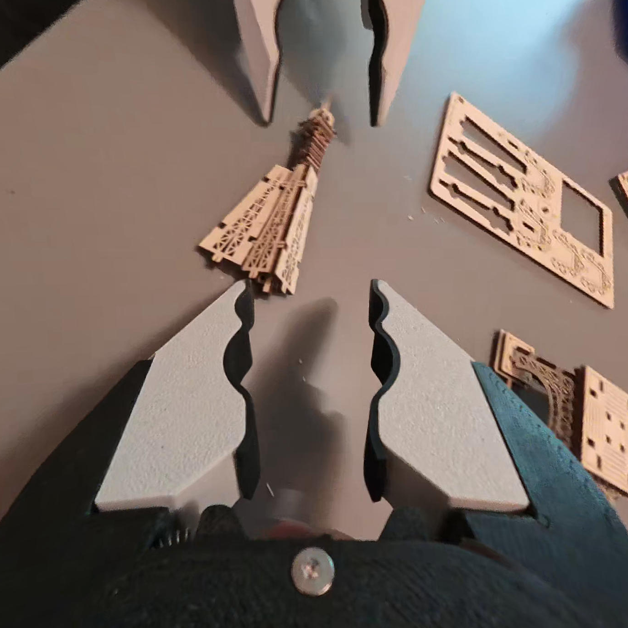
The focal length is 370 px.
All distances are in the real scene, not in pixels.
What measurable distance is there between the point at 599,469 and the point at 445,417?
136 millimetres

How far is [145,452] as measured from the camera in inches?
2.72

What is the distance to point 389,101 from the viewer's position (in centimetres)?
18.2

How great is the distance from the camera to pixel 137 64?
161 mm

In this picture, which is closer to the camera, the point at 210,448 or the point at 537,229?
the point at 210,448

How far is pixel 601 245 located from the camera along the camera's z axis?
0.279m

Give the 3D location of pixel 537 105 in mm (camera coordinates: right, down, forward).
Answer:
(176, -166, 294)

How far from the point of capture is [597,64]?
362 mm

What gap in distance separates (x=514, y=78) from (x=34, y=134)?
325 mm

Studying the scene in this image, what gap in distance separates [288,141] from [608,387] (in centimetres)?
19.8

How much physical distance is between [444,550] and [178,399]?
0.058 meters

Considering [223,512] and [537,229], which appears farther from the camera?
[537,229]

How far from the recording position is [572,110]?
317mm

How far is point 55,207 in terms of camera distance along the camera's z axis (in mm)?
134

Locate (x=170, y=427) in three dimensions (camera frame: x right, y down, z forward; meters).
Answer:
(-0.029, 0.023, 0.074)

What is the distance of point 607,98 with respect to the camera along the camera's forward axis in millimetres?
352

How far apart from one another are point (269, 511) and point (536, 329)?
188mm

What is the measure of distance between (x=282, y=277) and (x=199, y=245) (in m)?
0.037

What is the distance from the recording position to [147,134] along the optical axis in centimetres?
15.5

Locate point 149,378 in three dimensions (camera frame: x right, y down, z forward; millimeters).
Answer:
(-39, 15, 86)
